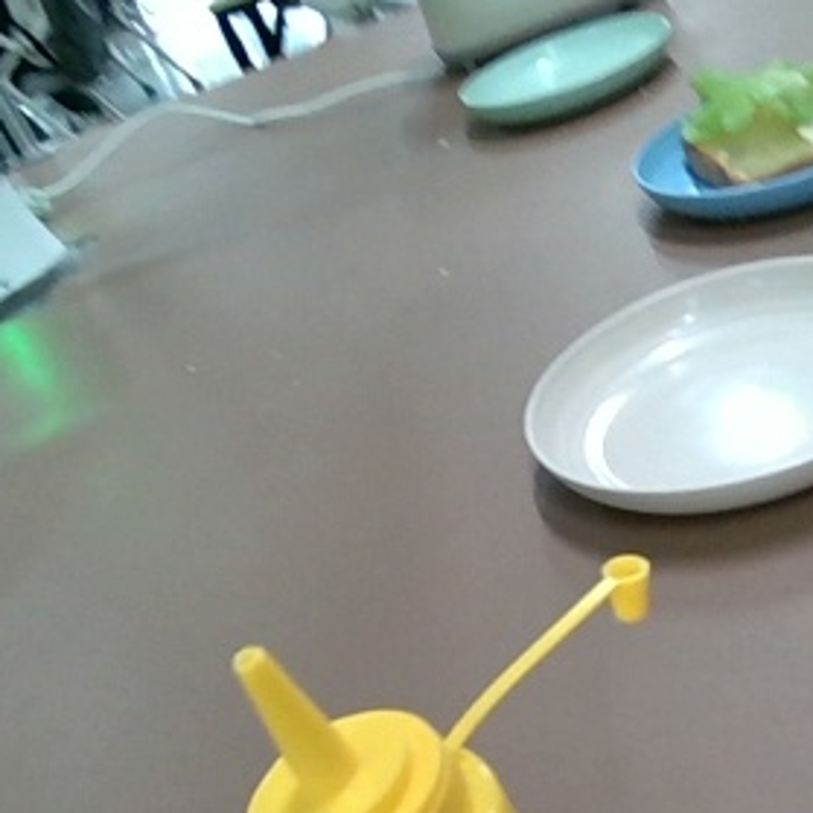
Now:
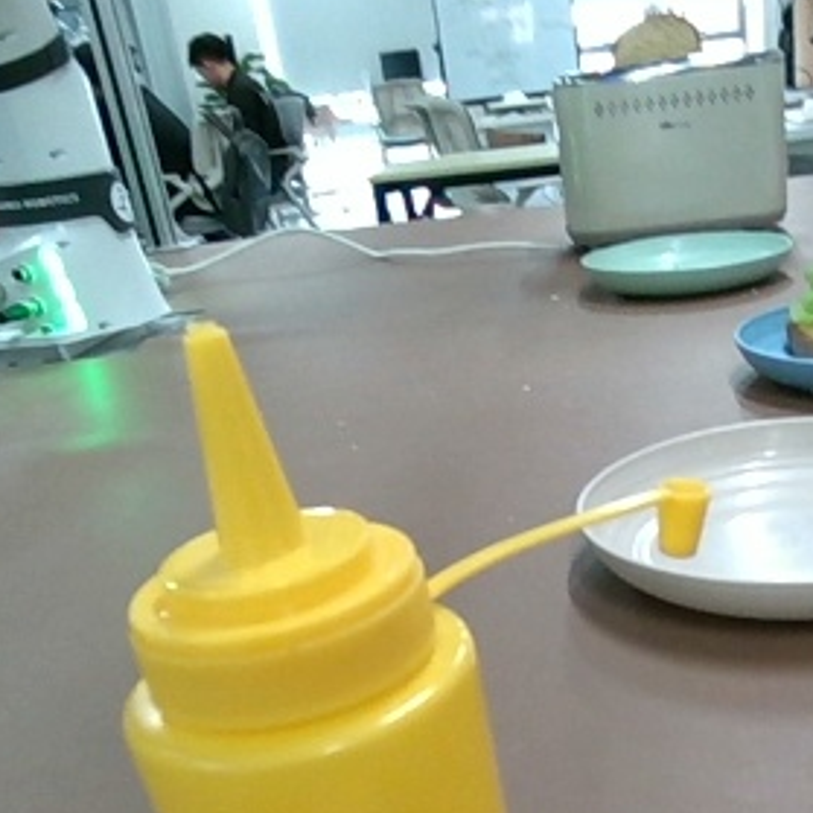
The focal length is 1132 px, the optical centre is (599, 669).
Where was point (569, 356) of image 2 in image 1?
[476, 221]
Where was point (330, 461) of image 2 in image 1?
[282, 402]
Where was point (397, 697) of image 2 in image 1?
out of view
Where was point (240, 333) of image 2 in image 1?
[144, 260]
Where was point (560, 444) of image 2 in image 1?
[493, 336]
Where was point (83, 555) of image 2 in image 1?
[86, 565]
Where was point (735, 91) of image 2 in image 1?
out of view
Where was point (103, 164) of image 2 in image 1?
out of view
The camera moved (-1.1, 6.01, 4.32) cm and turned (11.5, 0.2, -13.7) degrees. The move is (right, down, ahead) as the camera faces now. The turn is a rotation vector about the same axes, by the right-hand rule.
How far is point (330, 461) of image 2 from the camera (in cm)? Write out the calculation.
Same point in image 1: (282, 402)
Lens distortion: small
Without the rotation = (282, 402) rotated by (-11.5, -0.2, 13.7) degrees = (332, 567)
Parallax in y = 567 - 461 = 106 px
Pixels from centre = 567 - 669 = -102 px
Depth = (focal length × move down - pixels from centre × move ahead) / parallax = (1132 × 6.01 - (-102) × 4.32) / 106 = (6803.32 - (-440.64)) / 106 = 7243.96 / 106 = 68.3 cm
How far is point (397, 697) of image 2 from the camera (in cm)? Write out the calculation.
Same point in image 1: out of view, so can't triangulate
Depth ≈ 13.7 cm
